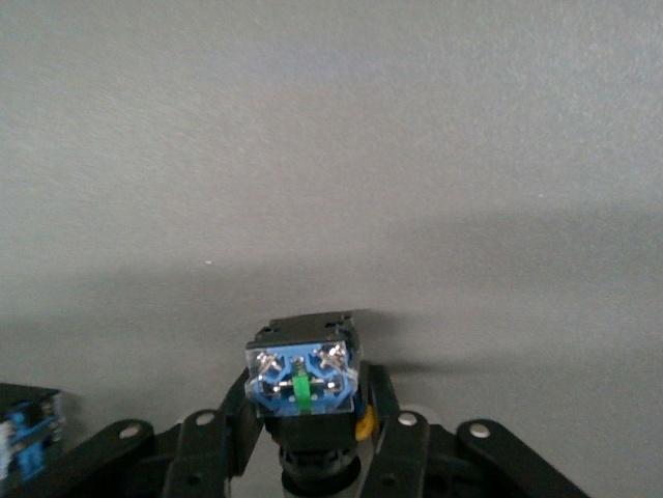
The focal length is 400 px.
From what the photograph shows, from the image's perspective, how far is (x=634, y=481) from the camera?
0.163 metres

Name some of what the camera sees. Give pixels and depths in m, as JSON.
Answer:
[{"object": "blue-black switch", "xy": [304, 379], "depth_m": 0.125}]

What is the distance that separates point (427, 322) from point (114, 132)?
15.1 centimetres

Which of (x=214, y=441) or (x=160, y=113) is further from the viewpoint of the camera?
(x=160, y=113)

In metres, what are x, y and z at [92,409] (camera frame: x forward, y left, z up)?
(0.188, 0.114, -0.075)

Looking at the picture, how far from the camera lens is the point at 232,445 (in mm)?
124

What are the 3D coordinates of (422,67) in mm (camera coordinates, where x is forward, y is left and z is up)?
(148, -32, 68)

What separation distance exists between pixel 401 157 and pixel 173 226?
0.322ft

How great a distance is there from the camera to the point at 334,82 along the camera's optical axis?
0.152 metres

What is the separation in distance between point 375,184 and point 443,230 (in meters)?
0.032

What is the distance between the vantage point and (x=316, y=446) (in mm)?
129

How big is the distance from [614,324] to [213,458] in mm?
151

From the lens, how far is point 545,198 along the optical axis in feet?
0.493

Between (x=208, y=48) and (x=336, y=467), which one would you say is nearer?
(x=336, y=467)

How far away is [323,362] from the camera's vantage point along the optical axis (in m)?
0.127

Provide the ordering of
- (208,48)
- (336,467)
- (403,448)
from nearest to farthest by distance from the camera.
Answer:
(403,448)
(336,467)
(208,48)

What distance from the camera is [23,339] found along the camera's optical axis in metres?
0.186

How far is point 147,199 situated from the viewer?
0.552ft
